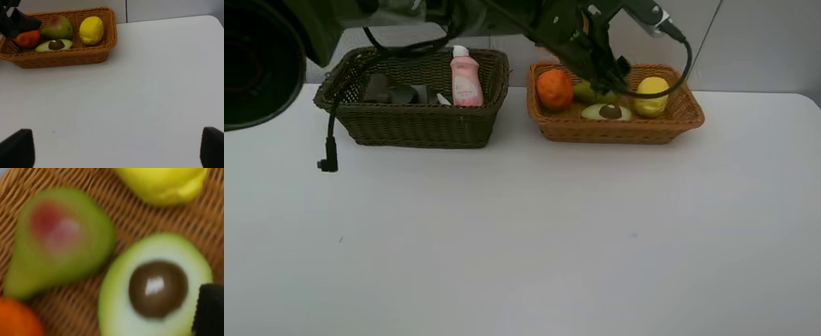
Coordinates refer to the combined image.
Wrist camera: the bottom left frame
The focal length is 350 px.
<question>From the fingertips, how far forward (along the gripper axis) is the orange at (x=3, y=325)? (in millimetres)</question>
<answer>65 mm</answer>
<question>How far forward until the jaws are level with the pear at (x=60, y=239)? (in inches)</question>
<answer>3.3 in</answer>
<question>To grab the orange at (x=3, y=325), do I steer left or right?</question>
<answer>left</answer>
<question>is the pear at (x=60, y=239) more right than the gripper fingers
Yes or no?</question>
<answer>no</answer>
